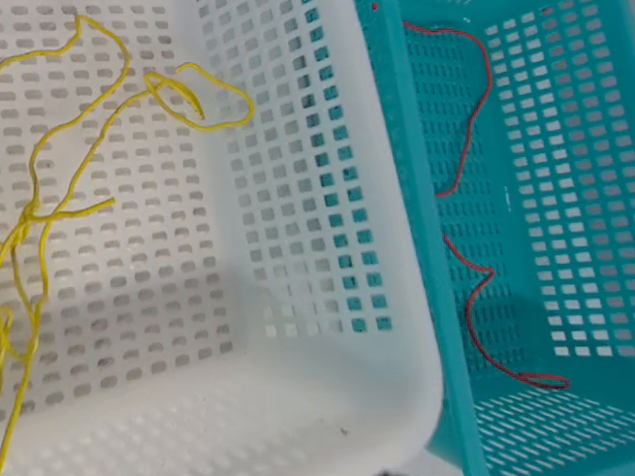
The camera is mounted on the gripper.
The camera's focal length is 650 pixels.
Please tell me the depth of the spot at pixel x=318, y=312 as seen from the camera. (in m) 0.387 m
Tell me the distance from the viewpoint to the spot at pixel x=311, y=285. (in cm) 38.6 cm
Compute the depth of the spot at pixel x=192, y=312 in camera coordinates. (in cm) 38.6 cm
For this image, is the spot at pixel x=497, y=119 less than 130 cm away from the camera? Yes
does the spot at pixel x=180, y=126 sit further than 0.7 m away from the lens No
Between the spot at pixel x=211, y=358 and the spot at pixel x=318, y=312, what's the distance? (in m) 0.066 m
